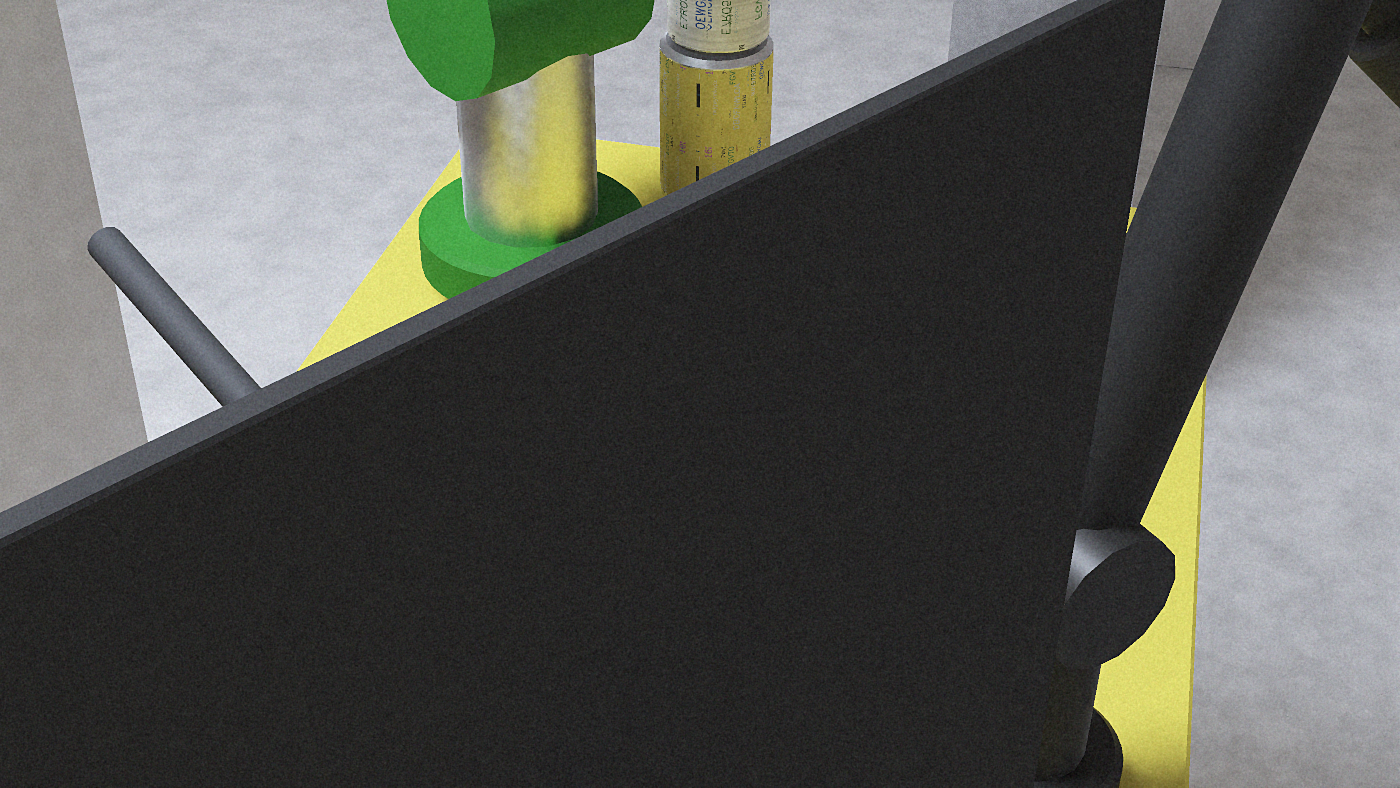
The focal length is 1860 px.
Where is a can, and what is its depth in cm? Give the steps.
Location: (711, 110)
Opposite edges: (660, 113), (770, 113)
Size in the image = 770 - 660 = 110 px
Actual size ≈ 7.2 cm
Depth = focal length · actual size / size in the image = 1860 · 7.2 / 110 = 121.7 cm
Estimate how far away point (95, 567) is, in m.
0.31
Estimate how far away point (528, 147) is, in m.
1.09
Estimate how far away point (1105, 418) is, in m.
0.69
